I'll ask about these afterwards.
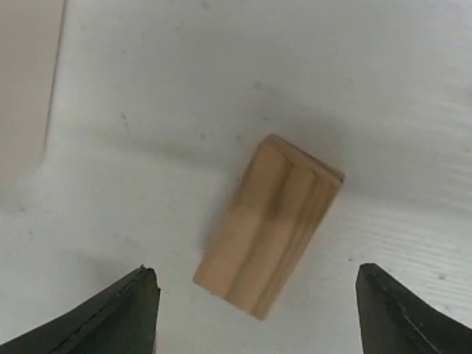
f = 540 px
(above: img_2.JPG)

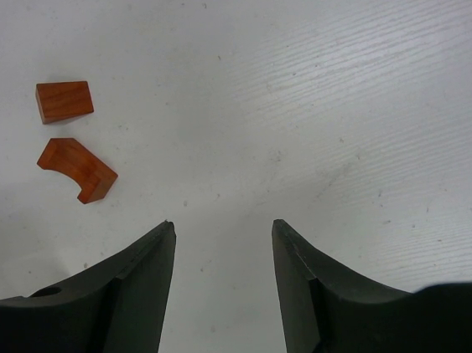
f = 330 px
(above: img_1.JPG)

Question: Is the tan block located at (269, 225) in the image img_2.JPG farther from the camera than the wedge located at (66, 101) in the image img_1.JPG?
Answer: no

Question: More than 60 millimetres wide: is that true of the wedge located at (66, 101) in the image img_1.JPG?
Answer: no

